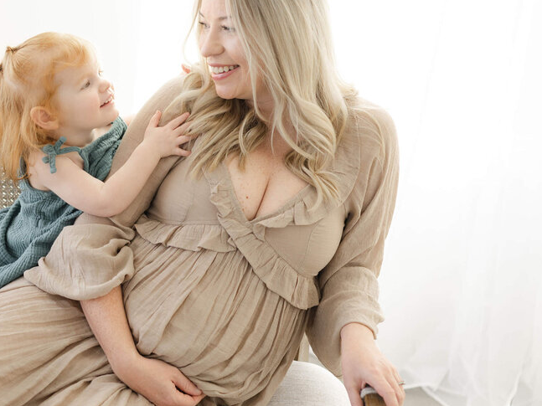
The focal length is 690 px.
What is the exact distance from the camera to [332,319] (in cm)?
143

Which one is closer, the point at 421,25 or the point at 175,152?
the point at 175,152

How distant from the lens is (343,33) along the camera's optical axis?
7.87 feet

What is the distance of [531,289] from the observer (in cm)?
243

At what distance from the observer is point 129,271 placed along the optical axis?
56.9 inches

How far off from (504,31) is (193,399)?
1.54 metres

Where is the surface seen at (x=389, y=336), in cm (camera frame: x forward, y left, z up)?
(264, -44, -50)

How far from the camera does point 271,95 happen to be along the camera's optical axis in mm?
1532

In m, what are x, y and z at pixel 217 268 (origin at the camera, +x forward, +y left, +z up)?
(1.43, 0.11, -0.13)

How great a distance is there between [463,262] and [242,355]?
1.28 metres

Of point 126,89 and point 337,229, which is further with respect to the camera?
point 126,89

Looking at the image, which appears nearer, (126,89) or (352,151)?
(352,151)

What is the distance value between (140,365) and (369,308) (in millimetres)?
472

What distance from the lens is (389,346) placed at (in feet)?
8.69

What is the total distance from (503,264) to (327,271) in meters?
1.08

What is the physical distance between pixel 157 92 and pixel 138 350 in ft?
1.92

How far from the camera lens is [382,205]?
151 centimetres

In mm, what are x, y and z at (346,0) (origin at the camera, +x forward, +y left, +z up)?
(2353, -257, 693)

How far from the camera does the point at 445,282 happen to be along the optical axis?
255 centimetres

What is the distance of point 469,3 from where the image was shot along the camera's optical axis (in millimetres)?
2245

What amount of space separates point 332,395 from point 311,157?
54 cm
